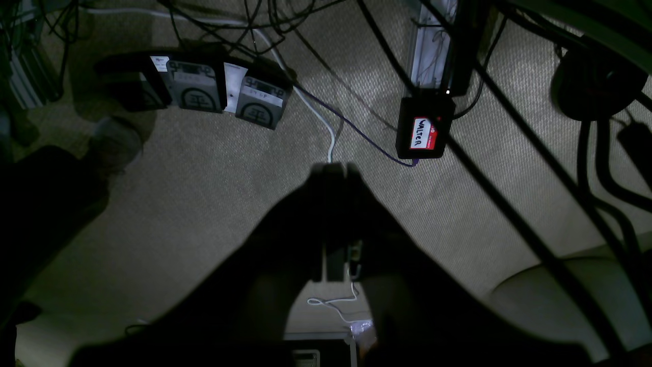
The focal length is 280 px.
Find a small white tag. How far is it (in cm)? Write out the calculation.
Location: (247, 90)
Endpoints: (242, 89), (282, 103)
Size in the image = √((282 − 242)² + (103 − 89)²) = 42 px
Physical size ≈ 7.4 cm
Depth = focal length × physical size ÷ size in the image = 280 × 7.4 ÷ 42 = 49.3 cm
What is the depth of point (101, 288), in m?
0.912
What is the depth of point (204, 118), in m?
0.542
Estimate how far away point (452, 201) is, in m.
0.683
